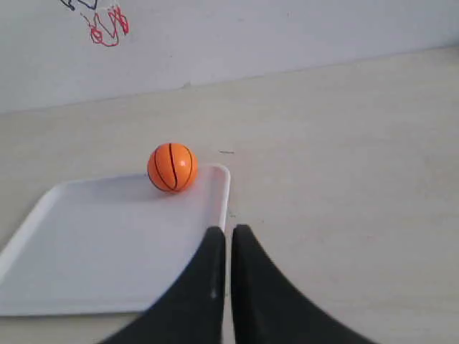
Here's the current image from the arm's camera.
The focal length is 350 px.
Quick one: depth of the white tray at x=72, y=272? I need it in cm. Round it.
36 cm

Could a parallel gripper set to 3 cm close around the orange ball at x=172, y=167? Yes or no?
No

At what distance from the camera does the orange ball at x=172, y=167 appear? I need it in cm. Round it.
40 cm

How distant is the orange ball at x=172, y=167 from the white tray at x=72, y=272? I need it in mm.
148 mm

